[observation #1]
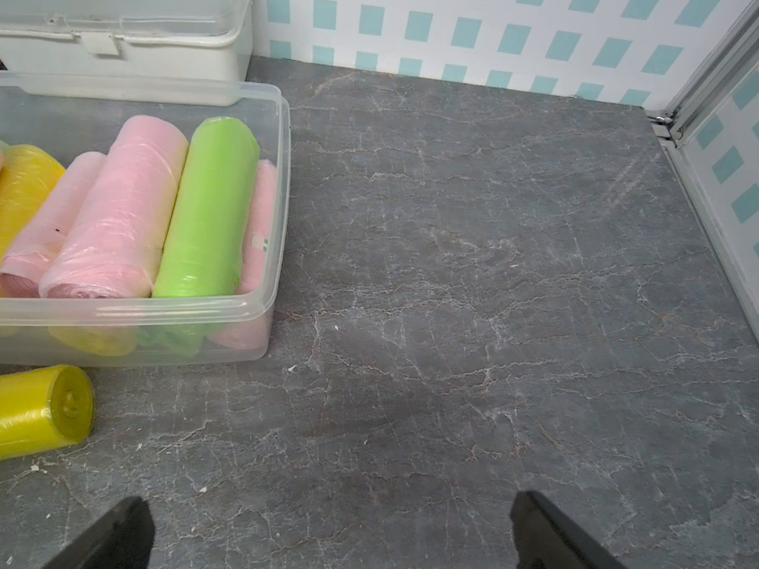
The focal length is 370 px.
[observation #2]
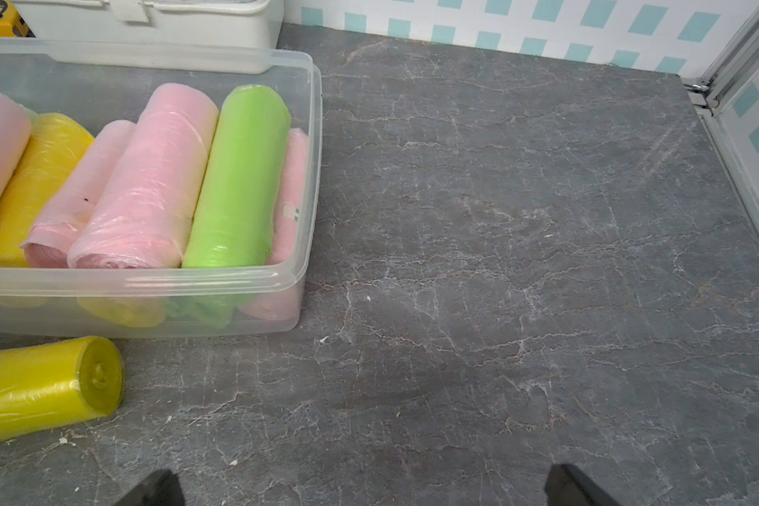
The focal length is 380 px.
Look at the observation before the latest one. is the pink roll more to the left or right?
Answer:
left
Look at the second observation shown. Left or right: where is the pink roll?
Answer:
left
